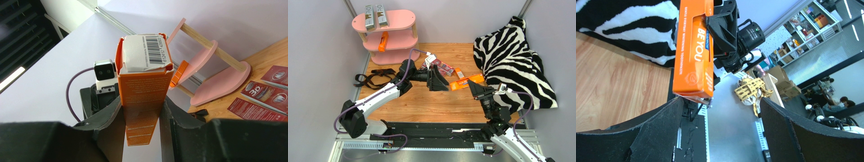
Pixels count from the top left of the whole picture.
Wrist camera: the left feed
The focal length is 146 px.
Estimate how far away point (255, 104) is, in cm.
42.3
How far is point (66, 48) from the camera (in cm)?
93.7
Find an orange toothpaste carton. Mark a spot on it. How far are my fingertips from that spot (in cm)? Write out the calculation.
Where the fingertips would meet: at (141, 97), depth ≈ 14.9 cm
Orange toothpaste carton: at (144, 84), depth ≈ 9.5 cm
Forward = object depth - fingertip depth = 9.5 - 14.9 = -5.4 cm
Right of the fingertips ≈ 0.2 cm
Down from the fingertips ≈ -1.4 cm
Straight-line distance = √(forward² + right² + down²) = √((-5.4)² + 0.2² + (-1.4)²) = 5.6 cm
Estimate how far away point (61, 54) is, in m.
0.92
